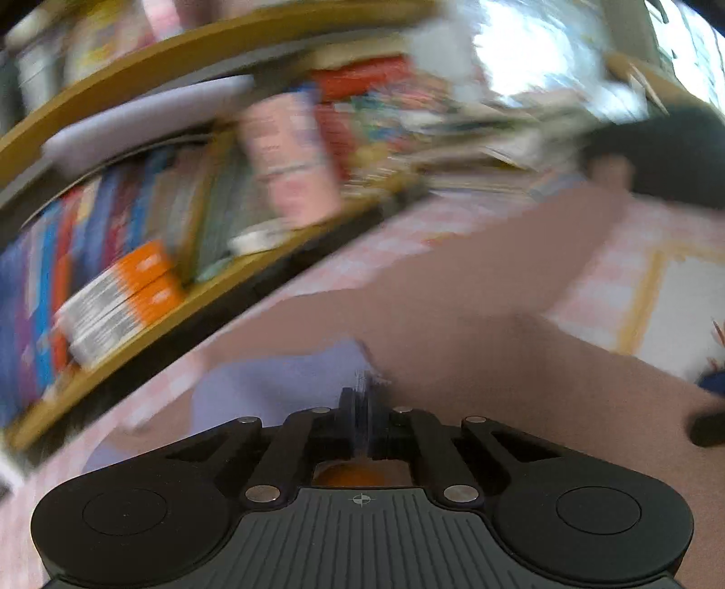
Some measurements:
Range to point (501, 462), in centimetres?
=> 6.8
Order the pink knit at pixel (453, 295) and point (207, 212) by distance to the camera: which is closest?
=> pink knit at pixel (453, 295)
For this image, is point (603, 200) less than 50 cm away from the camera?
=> yes
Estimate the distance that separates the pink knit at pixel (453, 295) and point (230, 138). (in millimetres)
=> 345
